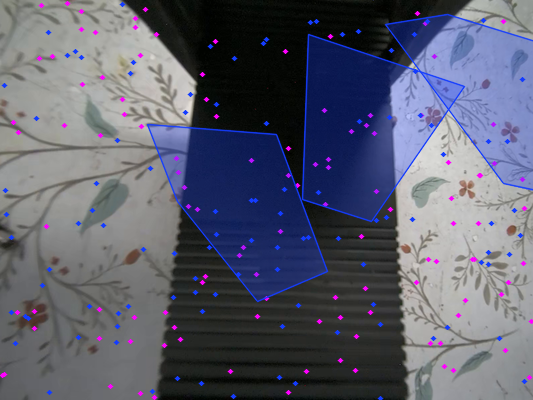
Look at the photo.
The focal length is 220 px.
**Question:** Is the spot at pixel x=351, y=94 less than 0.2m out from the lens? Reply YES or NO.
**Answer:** YES

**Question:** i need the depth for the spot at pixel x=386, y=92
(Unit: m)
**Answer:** 0.069m

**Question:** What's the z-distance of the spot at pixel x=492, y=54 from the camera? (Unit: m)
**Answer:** 0.145m

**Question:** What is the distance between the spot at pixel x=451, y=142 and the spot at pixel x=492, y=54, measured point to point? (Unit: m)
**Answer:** 0.076m

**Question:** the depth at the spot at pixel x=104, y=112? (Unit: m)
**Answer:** 0.142m

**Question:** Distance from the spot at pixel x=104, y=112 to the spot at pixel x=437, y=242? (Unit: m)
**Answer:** 0.209m

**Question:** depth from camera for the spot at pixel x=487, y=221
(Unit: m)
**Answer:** 0.127m

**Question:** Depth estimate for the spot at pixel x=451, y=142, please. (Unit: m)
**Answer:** 0.136m

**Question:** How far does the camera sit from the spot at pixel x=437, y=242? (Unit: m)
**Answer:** 0.126m

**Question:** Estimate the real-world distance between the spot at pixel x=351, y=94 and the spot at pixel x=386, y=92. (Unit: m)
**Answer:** 0.011m

